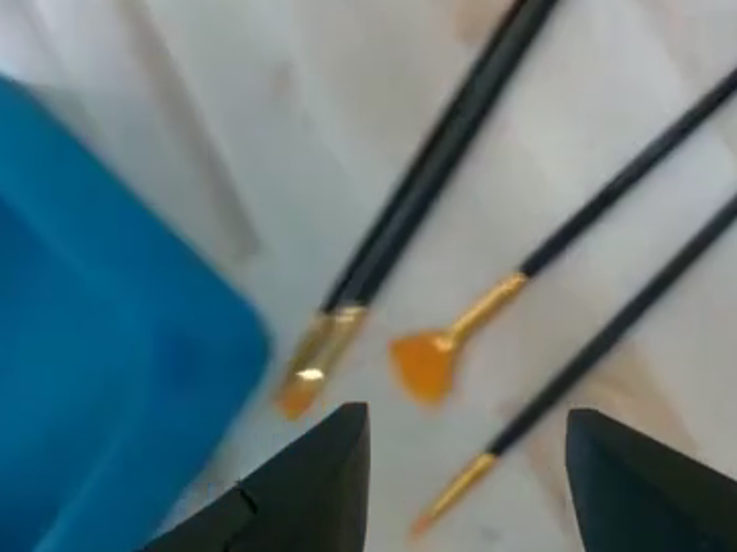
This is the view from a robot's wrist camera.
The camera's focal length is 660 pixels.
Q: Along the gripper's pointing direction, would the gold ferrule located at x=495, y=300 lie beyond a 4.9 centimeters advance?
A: yep
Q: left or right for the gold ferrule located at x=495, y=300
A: right
